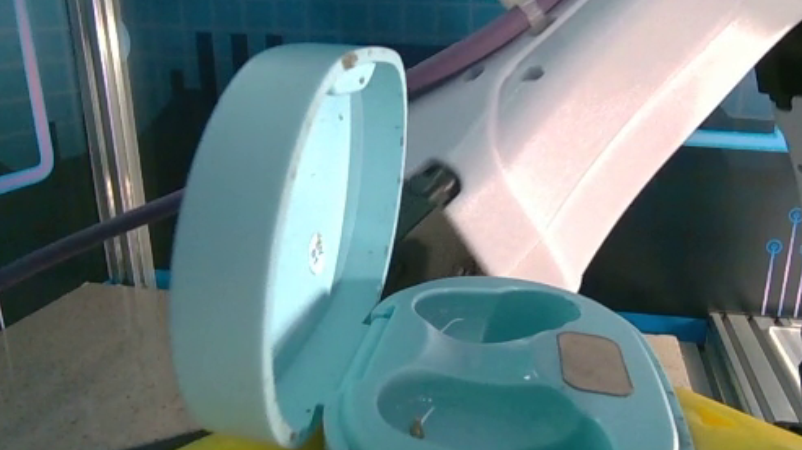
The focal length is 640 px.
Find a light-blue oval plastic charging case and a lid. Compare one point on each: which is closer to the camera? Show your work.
Light-blue oval plastic charging case: at (509, 449), depth ~ 6.9 cm
Lid: at (332, 169), depth ~ 8.9 cm
Depths: 6.9 < 8.9
Answer: light-blue oval plastic charging case
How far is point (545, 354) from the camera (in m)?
0.078
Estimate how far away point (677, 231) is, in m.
0.719
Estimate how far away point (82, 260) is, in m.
0.756
